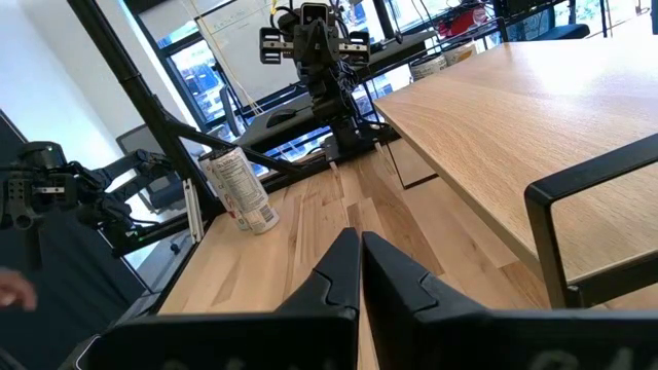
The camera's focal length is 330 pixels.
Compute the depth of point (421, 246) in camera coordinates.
1.3 feet
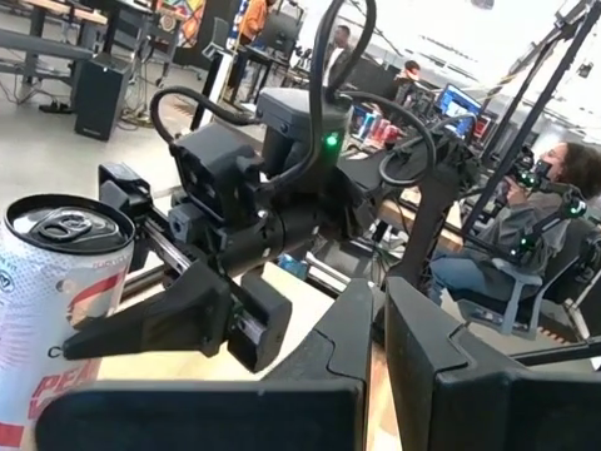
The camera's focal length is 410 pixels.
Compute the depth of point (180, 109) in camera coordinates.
16.9 feet
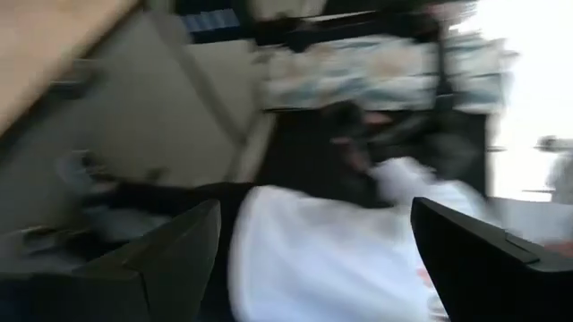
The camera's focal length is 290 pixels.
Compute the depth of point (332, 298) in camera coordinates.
1.9 feet
